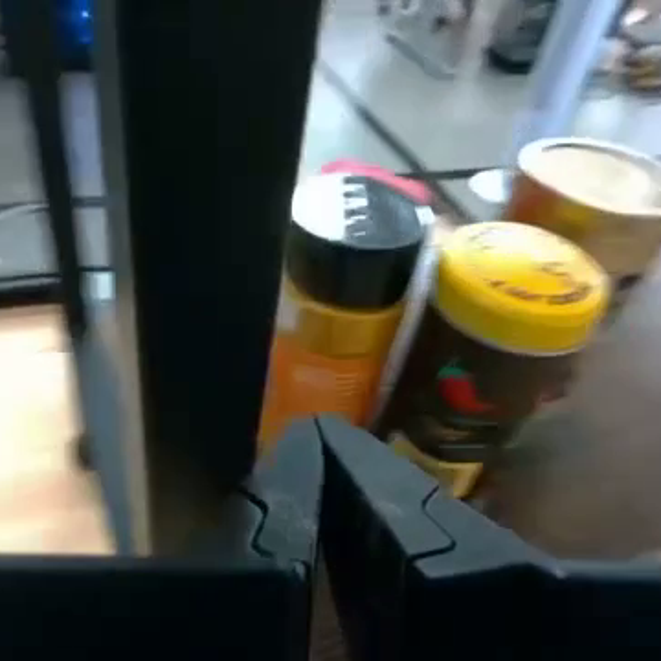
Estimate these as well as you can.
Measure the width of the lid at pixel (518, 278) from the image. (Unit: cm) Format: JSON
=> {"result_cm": 4.5}
